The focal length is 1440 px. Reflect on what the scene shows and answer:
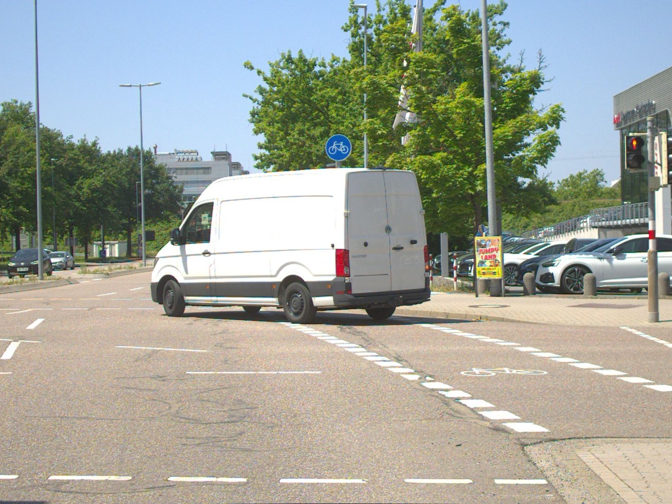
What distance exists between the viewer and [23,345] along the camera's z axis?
18.8 meters

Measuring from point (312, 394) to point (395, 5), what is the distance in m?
54.3

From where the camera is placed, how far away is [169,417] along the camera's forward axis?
11.5 meters

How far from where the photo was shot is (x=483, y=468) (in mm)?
9098

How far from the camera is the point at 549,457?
374 inches

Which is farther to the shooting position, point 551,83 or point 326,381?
point 551,83

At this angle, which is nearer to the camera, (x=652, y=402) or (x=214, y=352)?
(x=652, y=402)

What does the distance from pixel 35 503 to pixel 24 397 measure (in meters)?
5.16

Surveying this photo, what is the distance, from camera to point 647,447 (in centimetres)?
994

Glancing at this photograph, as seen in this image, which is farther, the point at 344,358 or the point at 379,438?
the point at 344,358

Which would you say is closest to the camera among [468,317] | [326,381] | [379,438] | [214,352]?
[379,438]

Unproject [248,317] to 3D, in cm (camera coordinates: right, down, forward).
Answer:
(-157, 116, 2565)

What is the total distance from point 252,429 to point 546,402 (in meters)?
2.87

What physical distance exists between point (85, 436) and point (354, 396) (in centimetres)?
298

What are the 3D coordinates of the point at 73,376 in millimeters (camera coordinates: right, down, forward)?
(-2674, 1264, 14646)

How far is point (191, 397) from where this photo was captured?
41.9 feet

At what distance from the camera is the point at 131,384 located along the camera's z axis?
13906mm

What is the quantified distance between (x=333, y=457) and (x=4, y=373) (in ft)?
21.4

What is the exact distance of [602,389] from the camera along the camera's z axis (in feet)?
43.8

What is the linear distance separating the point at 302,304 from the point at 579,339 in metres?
5.82

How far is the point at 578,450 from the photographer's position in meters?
9.80

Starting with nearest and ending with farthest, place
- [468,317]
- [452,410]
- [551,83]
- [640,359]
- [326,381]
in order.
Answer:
1. [452,410]
2. [326,381]
3. [640,359]
4. [468,317]
5. [551,83]

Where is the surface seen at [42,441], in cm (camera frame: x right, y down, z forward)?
(-207, 133, 1014)
